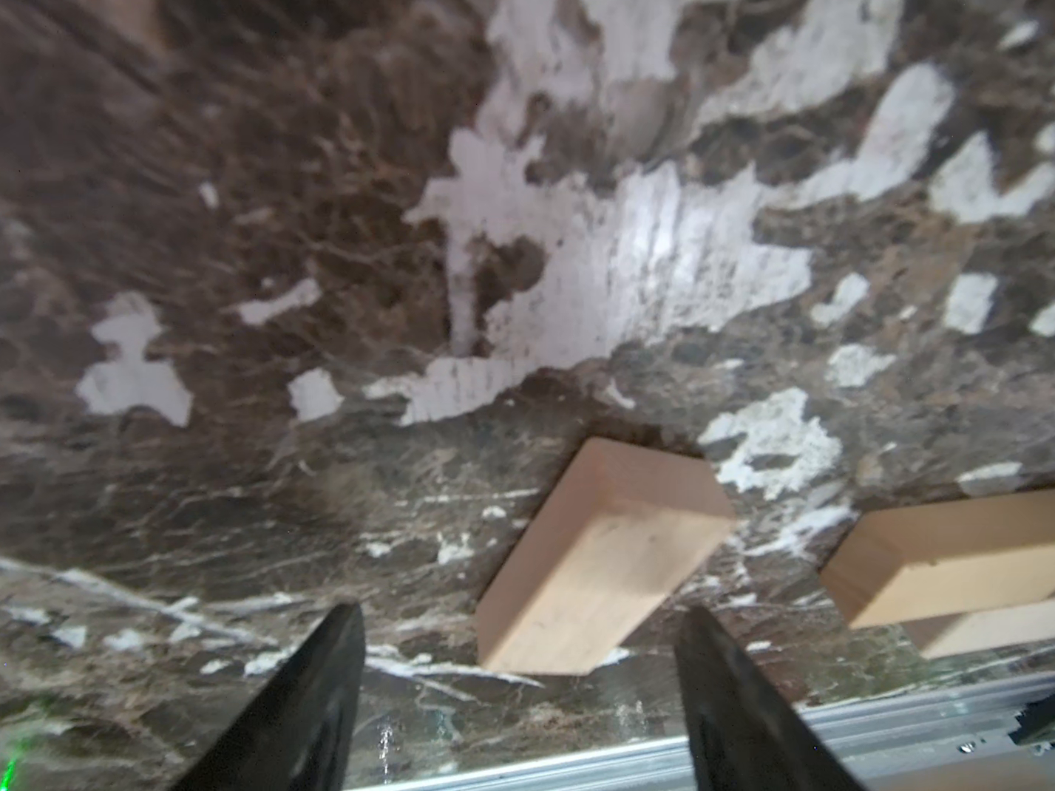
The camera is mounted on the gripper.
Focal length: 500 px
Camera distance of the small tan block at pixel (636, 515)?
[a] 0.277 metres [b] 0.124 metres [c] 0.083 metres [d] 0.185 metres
c
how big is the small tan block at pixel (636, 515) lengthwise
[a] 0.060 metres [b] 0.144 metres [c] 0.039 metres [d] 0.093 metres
a
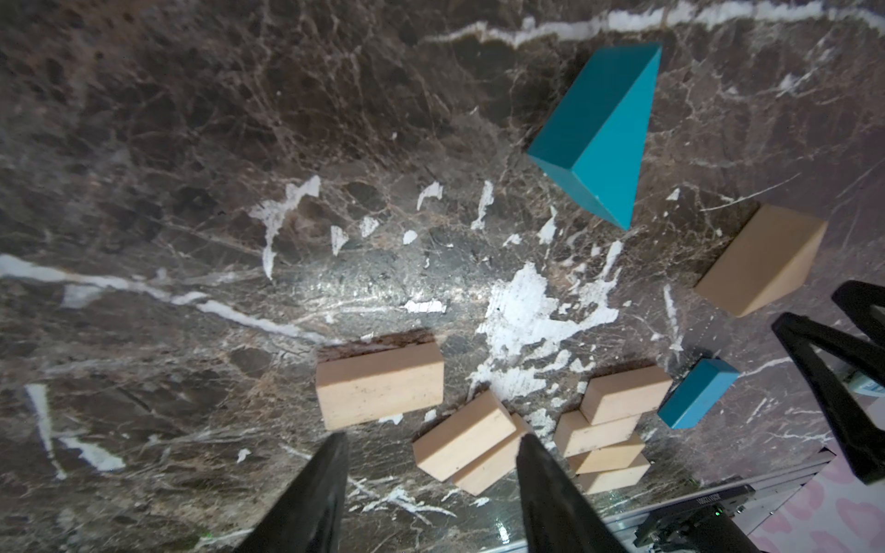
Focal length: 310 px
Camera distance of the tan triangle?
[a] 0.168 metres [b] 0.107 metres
a
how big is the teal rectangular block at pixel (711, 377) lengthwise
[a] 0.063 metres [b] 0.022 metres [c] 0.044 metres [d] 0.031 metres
a
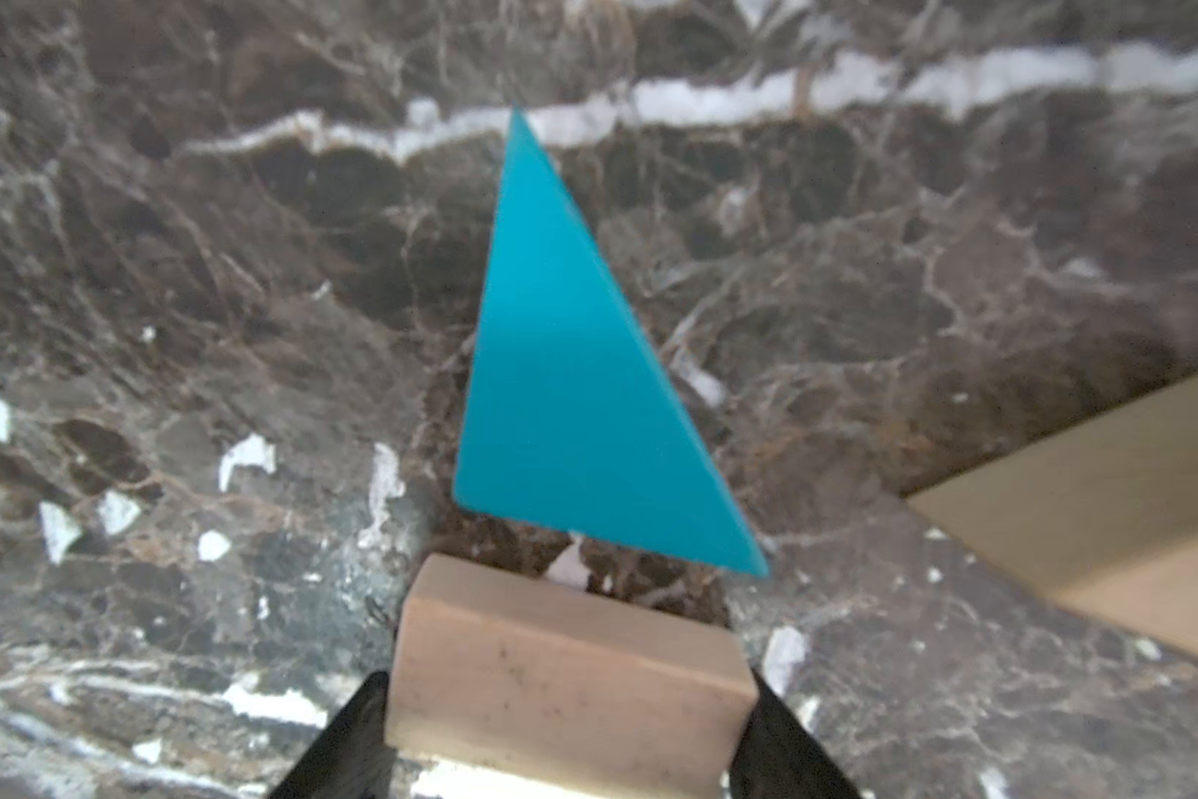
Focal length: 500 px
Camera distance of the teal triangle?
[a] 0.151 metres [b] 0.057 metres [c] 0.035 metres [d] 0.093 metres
b
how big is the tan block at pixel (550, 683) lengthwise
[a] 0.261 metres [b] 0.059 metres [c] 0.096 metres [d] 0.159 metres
b
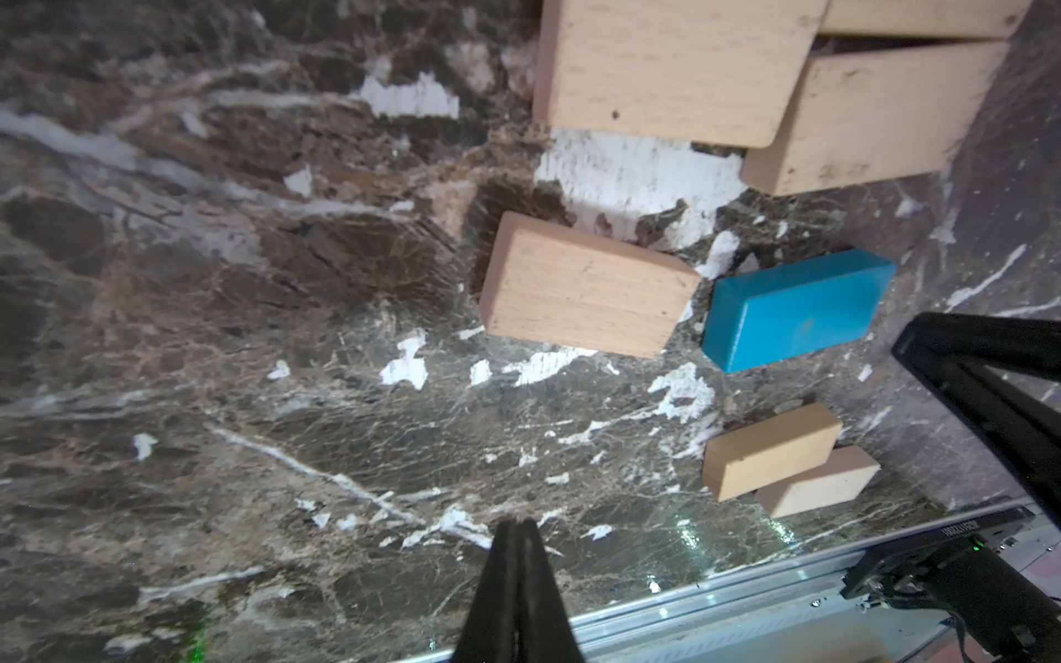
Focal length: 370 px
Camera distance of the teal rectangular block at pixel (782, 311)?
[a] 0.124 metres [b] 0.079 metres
a
